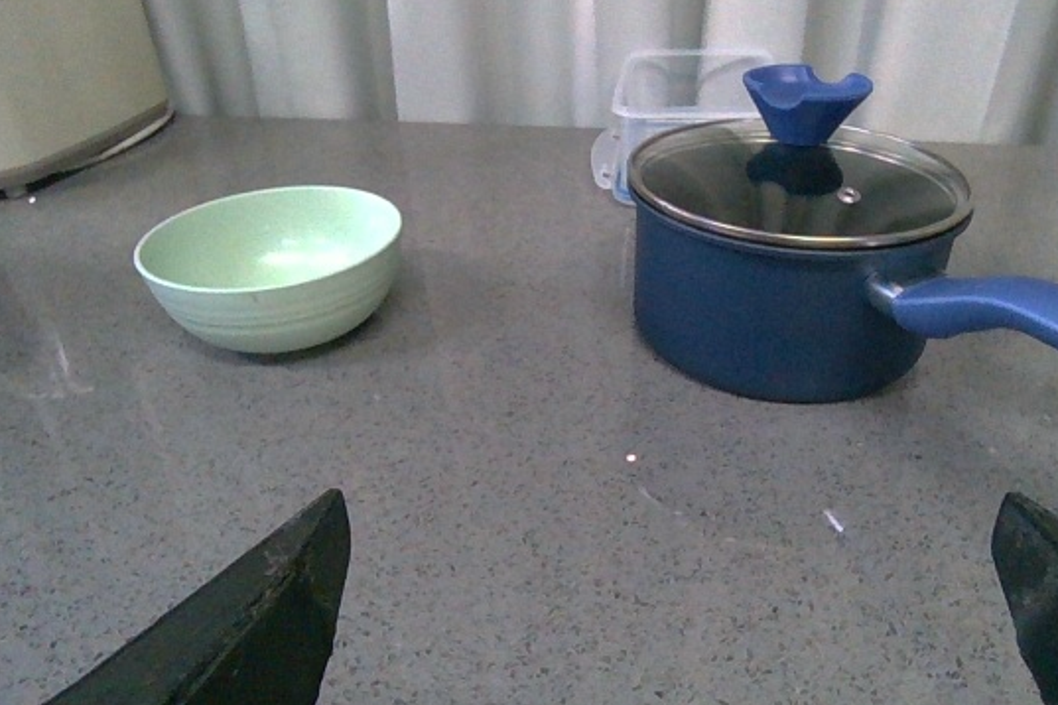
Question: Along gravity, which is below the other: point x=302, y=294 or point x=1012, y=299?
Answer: point x=302, y=294

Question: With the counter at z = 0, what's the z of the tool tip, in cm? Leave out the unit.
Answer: 15.3

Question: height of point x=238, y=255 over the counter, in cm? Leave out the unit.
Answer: 2.8

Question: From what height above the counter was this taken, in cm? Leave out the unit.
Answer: 22.5

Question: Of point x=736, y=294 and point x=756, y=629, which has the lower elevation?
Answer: point x=756, y=629

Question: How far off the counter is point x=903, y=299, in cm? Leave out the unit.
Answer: 7.1

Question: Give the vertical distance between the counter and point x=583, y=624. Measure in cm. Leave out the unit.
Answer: 0.0

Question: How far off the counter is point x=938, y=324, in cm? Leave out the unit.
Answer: 6.8

